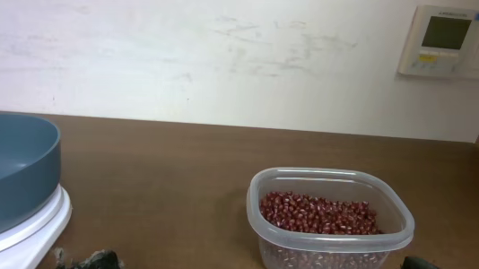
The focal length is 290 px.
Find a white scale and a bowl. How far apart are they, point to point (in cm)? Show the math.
White scale: pixel (12, 252), depth ~ 26.3 cm
Bowl: pixel (311, 255), depth ~ 26.5 cm
Gap across the image ~ 27.3 cm
Depth gap = 26.5 - 26.3 = 0.2 cm
Straight-line distance = sqrt(gap across the image**2 + depth gap**2) = sqrt(27.3**2 + 0.2**2) = 27.3 cm
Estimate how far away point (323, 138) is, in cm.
61.7
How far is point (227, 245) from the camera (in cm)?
32.9
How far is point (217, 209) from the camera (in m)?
0.38
